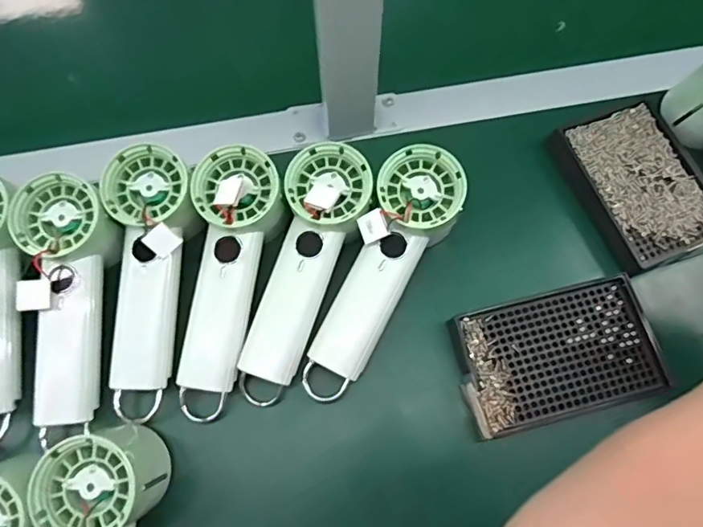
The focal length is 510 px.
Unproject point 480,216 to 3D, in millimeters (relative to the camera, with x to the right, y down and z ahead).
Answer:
(113, -41, 447)

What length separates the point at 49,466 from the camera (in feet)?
1.021

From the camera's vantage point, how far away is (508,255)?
1.429 ft

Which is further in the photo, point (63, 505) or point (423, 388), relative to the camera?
point (423, 388)

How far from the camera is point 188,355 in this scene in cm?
37.0

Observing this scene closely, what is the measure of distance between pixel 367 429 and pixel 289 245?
0.157 metres

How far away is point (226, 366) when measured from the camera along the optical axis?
14.48 inches

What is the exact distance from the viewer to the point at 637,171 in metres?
0.423

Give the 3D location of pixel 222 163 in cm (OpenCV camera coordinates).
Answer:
(-9.7, -7.5, 38.1)

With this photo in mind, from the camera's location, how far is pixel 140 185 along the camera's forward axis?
1.243 ft

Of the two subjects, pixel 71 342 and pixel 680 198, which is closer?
pixel 71 342

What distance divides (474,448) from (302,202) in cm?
23.0

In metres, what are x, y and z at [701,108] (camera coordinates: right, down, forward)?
(0.280, -0.125, 0.406)

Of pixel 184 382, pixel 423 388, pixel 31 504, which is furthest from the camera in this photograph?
pixel 423 388

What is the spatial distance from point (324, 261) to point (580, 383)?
0.679 ft

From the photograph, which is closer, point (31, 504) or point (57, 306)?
point (31, 504)

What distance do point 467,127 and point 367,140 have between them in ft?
0.300

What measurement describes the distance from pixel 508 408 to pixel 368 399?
4.21 inches

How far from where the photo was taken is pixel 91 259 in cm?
38.0

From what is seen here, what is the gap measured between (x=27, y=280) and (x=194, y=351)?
0.414 feet

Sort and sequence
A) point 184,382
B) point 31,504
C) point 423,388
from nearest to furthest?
point 31,504
point 184,382
point 423,388

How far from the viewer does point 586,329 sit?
1.251 feet

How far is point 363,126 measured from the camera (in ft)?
1.443
